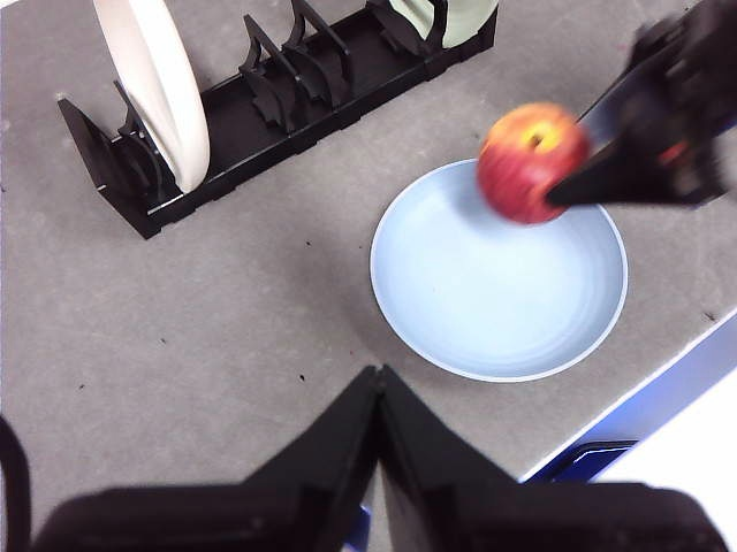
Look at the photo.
- Do you think the plate located at (498, 289) or the apple located at (530, 161) is closer to the camera?
- The apple
- If I'm looking through this camera, how far away is pixel (384, 199), in millimeters? No need to be exact.
- About 480 mm
- Tell me the distance from the viewpoint to pixel (9, 170). [millimeters] No need to be exact.
- About 547 mm
- What is the depth value of the rack located at (278, 97), in millimeters? No need to be exact.
- About 513 mm
- Where along the depth axis is pixel (386, 346), counting from the camera, in millimeters? No need to be exact.
- About 420 mm
